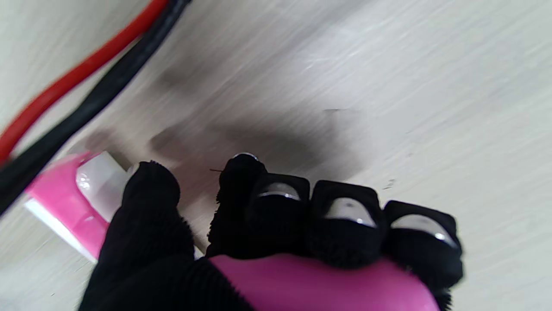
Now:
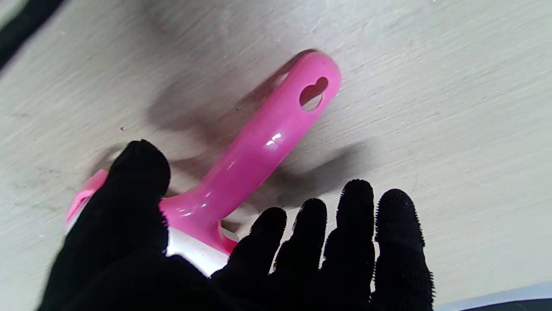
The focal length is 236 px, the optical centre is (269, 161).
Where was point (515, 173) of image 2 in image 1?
out of view
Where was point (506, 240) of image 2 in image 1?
out of view
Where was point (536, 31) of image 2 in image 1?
out of view
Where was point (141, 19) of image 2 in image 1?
[275, 129]
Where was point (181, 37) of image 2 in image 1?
[306, 136]
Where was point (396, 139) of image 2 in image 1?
[507, 185]
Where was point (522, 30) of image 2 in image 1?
out of view
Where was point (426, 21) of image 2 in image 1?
[526, 84]
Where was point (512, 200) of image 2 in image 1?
out of view
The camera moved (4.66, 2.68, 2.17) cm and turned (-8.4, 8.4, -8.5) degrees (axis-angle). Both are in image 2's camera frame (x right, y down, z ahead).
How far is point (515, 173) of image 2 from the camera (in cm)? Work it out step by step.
In image 1: out of view, so can't triangulate
Depth by eye ≈ 16.9 cm
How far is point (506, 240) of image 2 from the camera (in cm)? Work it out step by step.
In image 1: out of view, so can't triangulate
Depth by eye ≈ 21.9 cm
